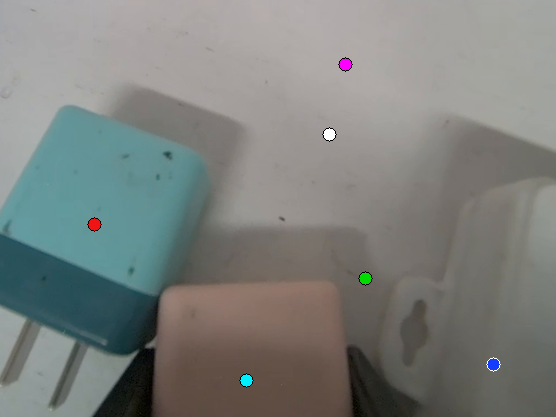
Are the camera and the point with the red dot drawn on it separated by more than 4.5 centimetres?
Yes.

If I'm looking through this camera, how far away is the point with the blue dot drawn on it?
Approx. 8.0 centimetres.

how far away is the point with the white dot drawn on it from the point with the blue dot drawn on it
Approx. 6.5 centimetres.

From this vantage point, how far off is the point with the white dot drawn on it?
Approx. 11.4 centimetres.

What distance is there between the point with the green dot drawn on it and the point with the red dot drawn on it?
Approx. 7.2 centimetres.

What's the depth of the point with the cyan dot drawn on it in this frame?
Approx. 7.9 centimetres.

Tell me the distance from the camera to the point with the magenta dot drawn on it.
Approx. 11.7 centimetres.

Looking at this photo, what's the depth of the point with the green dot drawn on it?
Approx. 10.9 centimetres.

